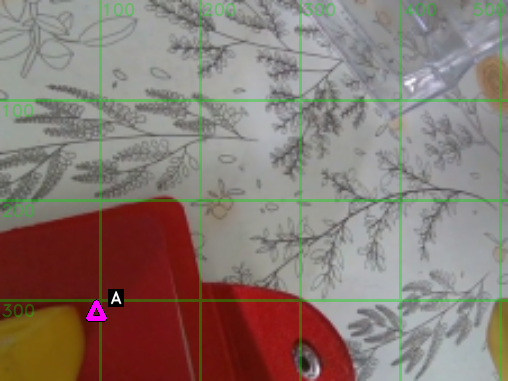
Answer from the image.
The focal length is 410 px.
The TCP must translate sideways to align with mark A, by 4.6 cm left.
